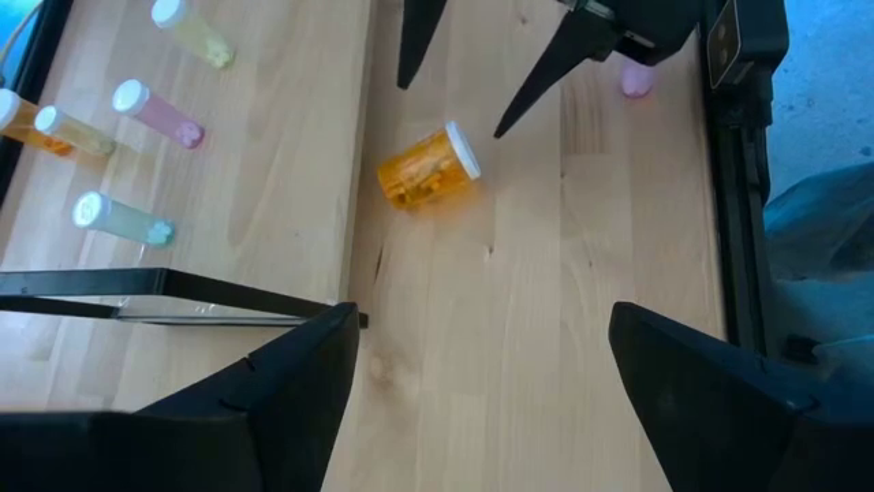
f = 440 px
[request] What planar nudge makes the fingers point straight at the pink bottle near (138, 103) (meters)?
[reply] left by 0.234; up by 0.047
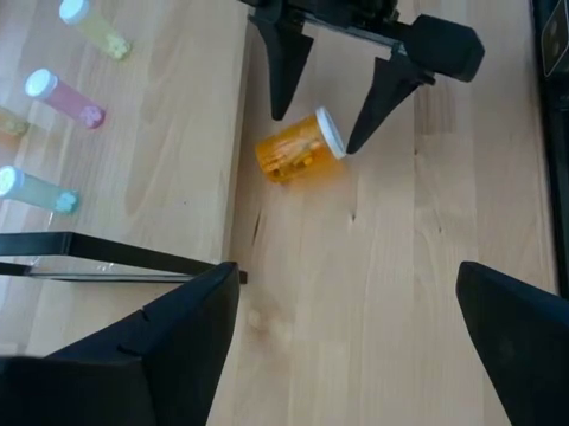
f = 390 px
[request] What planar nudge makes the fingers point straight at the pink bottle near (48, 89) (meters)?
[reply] left by 0.234; up by 0.047
